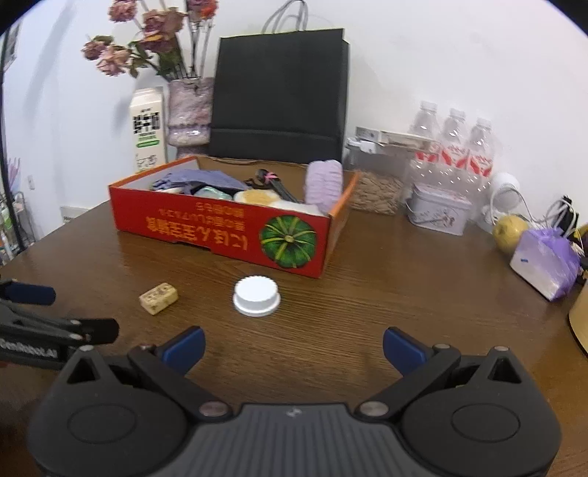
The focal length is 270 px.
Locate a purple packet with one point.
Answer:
[546,262]

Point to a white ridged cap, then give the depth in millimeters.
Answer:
[256, 295], 228 millimeters

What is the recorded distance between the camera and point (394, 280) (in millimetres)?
289

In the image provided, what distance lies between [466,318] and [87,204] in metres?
1.198

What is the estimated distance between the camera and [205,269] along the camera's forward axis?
0.282 m

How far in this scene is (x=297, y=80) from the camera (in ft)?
1.258

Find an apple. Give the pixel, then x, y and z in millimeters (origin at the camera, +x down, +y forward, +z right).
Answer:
[509, 229], at (-58, 346, 352)

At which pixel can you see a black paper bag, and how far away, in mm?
(281,95), 407 mm

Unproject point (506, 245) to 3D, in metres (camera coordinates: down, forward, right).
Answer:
(-0.033, 0.352, 0.349)

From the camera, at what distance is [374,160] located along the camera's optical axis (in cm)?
41.7

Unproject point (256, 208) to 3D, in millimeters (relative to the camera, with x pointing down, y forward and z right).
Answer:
(-55, 258, -38)

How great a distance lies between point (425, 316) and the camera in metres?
0.238

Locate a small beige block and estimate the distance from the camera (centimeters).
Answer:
[159,298], 22.0 centimeters

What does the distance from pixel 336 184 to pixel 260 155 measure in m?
0.169

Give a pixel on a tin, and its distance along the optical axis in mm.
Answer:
[439,213], 408 mm

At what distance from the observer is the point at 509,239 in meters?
0.345

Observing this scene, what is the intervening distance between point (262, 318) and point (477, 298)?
24.3 centimetres

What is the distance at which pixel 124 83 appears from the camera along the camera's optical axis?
21.81 inches

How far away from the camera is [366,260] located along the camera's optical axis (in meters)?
0.320

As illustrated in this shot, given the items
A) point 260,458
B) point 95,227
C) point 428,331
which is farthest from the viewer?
point 95,227

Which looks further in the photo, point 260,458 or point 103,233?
point 103,233

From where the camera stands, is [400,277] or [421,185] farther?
[421,185]

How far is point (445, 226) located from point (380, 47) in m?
0.378
